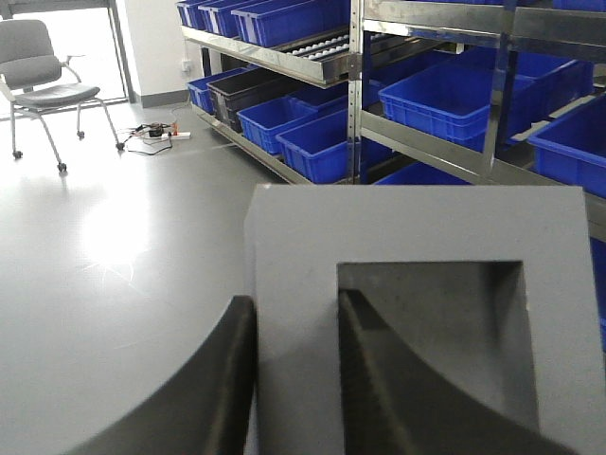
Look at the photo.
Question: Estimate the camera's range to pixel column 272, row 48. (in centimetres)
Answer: 217

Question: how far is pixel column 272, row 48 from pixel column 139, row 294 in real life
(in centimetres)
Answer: 123

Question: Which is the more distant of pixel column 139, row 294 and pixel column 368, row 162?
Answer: pixel column 368, row 162

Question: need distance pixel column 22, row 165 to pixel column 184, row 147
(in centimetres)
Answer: 105

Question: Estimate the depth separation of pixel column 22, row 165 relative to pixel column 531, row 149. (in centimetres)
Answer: 176

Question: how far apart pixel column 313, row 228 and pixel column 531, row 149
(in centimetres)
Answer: 141

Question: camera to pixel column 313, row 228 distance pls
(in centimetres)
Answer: 11

